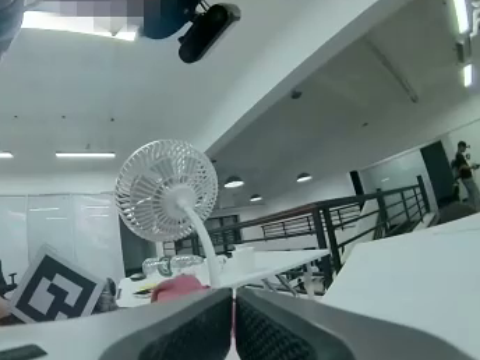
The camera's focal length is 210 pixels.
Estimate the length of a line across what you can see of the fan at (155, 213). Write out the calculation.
Physical span ≈ 12.8 cm
Endpoints: (121, 215), (210, 212)
Apparent span = √((210 - 121)² + (215 - 212)²) = 89 px
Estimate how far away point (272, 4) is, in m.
1.776
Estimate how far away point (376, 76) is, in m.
3.506
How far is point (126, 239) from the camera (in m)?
5.261
